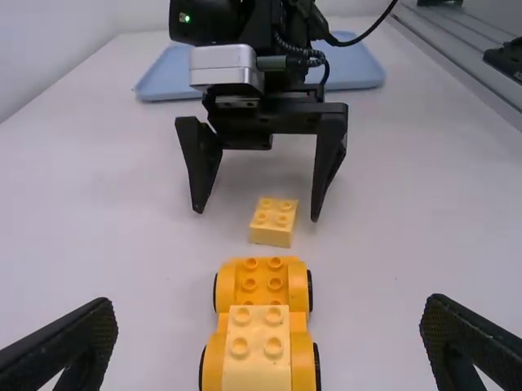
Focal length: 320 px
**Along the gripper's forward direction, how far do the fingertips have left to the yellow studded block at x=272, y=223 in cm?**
14 centimetres

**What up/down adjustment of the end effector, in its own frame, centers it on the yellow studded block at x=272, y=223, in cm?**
down by 5 centimetres

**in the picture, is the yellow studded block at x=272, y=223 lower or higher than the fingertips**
higher

